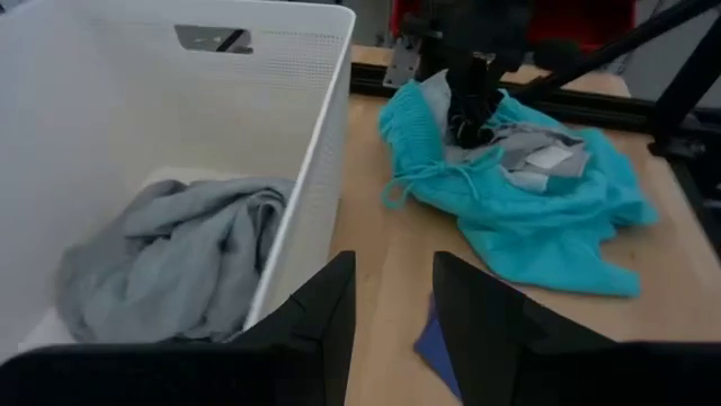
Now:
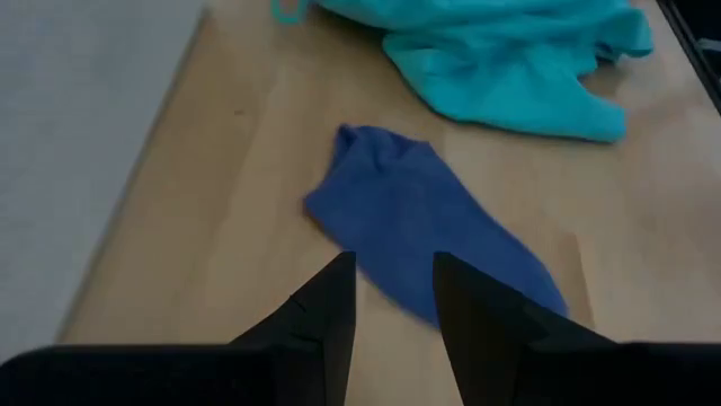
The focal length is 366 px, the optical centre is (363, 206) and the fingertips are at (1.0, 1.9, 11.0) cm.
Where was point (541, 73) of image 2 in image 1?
[568, 249]
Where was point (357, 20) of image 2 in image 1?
[440, 208]
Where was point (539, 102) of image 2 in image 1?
[567, 270]
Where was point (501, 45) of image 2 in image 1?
[540, 231]
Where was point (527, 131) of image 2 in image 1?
[561, 289]
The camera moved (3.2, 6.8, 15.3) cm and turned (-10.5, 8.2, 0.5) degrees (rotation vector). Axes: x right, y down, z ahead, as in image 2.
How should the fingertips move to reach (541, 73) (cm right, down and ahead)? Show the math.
In image 1: (568, 249)
Lens distortion: small
With the camera's turn undone = (568, 249) rotated by (10.5, -8.2, -0.5) degrees = (503, 180)
Parallax in y = 180 - 73 = 107 px
Pixels from centre = 180 - 206 = -26 px
Depth = (focal length × move down - pixels from centre × move ahead) / parallax = (366 × 6.8 - (-26) × 15.3) / 107 = (2488.8 - (-397.8)) / 107 = 2886.6 / 107 = 27.0 cm
Right of the camera ≈ 13.3 cm
Down from the camera ≈ -9.9 cm
From the fingertips = (right, down, depth) - fingertips = (13.3, -9.9, 27.0) - (1.0, 1.9, 11.0) = (12.3, -11.8, 16.0) cm
Between the fingers? no
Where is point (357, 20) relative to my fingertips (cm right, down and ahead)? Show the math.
In image 1: (440, 208)
Lens distortion: small
With the camera's turn undone = (440, 208) rotated by (10.5, -8.2, -0.5) degrees = (387, 140)
Parallax in y = 140 - 20 = 120 px
Pixels from centre = 140 - 206 = -66 px
Depth = (focal length × move down - pixels from centre × move ahead) / parallax = (366 × 6.8 - (-66) × 15.3) / 120 = (2488.8 - (-1009.8)) / 120 = 3498.6 / 120 = 29.2 cm
Right of the camera = (x - centre x) × depth / focal length = (357 - 363) × 29.2 / 366 = -0.5 cm
Down from the camera = (y - centre y) × depth / focal length = (20 - 206) × 29.2 / 366 = -14.8 cm
From the fingertips = (right, down, depth) - fingertips = (-0.5, -14.8, 29.2) - (1.0, 1.9, 11.0) = (-1.5, -16.7, 18.2) cm
Between the fingers? no
